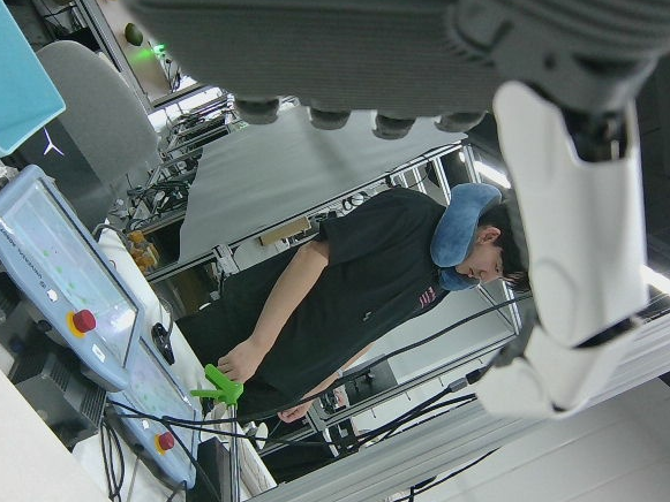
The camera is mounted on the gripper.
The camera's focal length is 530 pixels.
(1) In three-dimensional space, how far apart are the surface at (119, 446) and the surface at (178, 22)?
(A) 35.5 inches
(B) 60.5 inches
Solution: (A)
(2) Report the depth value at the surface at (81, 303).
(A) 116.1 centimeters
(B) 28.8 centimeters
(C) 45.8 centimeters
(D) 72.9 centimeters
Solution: (D)
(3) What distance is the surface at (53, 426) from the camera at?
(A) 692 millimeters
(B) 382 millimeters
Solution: (A)
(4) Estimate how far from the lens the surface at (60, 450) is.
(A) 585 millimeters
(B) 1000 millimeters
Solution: (A)
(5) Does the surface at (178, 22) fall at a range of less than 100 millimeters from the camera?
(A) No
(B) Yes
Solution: (B)
